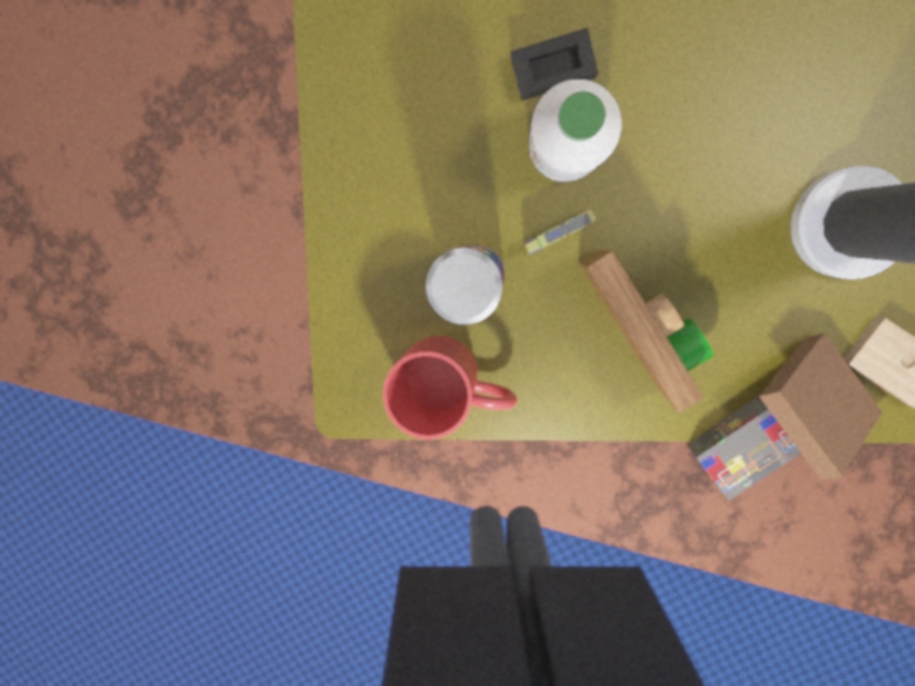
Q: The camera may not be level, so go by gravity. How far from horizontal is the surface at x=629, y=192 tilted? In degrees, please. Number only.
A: 0
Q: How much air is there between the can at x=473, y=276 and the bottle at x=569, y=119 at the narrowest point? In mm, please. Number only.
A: 78
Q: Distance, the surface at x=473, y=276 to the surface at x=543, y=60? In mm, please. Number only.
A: 216
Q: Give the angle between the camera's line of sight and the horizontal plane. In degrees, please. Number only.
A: 80
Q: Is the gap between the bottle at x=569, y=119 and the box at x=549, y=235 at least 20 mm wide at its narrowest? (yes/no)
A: yes
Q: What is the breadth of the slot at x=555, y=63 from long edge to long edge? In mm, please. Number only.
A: 18
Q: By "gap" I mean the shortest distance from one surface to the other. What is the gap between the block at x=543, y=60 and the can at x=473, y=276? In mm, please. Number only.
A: 125
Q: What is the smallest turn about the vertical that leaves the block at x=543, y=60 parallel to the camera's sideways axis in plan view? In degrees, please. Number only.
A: 15
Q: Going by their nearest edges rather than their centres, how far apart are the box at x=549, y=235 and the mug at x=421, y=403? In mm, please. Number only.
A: 100
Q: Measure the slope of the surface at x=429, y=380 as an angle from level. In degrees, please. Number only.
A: 0
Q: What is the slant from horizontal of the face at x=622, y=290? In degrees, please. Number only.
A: 0
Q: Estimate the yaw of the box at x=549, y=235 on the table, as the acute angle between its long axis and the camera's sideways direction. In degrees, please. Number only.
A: 27
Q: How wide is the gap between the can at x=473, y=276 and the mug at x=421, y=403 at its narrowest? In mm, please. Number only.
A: 34
